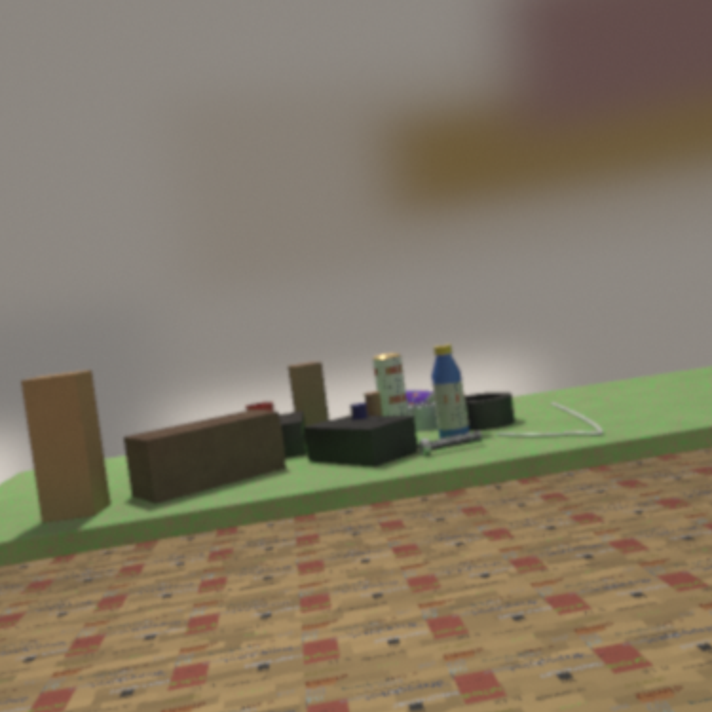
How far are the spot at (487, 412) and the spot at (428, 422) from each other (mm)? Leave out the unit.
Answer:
118
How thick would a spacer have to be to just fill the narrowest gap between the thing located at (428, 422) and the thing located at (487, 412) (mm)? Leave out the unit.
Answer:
26
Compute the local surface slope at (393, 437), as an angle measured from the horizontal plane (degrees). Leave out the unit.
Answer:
90
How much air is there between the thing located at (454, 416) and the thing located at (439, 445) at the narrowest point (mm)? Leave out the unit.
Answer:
78
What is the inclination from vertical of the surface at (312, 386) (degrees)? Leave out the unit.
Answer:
0
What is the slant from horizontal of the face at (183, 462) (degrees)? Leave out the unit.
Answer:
90
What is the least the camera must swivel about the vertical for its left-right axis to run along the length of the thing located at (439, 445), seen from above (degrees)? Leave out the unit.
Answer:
14
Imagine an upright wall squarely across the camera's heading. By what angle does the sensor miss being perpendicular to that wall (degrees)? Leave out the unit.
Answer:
87
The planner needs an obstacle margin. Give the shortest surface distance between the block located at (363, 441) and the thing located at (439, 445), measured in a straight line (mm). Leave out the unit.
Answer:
14
